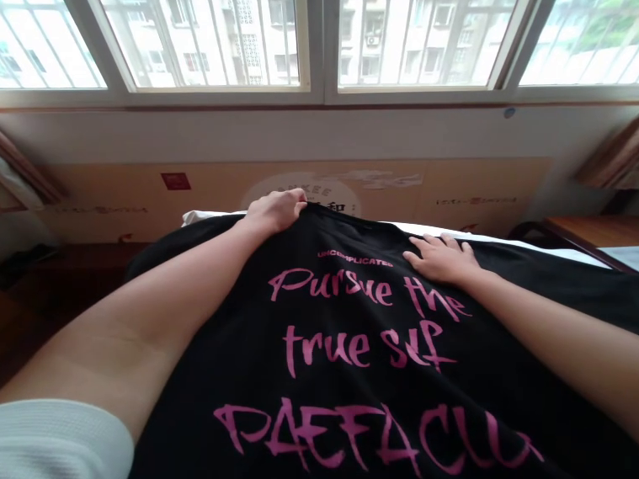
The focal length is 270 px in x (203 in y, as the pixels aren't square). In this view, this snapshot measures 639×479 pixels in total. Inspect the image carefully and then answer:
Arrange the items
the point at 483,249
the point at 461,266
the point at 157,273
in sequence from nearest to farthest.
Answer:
1. the point at 157,273
2. the point at 461,266
3. the point at 483,249

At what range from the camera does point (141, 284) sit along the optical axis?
0.698ft

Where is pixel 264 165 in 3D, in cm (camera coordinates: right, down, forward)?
(-24.1, -42.9, 115.3)

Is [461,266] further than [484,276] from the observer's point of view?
Yes

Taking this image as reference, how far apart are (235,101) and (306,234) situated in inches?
36.76

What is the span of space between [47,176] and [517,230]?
218.0 centimetres

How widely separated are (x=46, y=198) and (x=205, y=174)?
2.411 feet

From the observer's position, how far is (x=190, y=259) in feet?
0.840

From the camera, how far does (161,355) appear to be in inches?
7.50

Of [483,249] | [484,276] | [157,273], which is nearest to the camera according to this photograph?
[157,273]

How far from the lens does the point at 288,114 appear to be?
1.070 m

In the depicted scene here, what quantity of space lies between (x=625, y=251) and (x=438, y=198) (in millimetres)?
705

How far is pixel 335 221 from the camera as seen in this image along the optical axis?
1.627ft

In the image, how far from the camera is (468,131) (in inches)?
43.67

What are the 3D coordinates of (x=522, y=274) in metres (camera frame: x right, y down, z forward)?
(0.314, 0.071, 0.419)

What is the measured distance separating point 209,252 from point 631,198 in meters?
2.070

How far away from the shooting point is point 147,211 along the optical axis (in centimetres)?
125.2

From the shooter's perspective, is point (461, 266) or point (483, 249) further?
point (483, 249)

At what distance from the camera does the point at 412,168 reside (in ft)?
3.968

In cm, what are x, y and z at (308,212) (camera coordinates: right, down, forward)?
(-2.1, -6.7, 50.0)

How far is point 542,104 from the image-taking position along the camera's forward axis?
1048mm

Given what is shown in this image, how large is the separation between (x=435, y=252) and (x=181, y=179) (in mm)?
1151
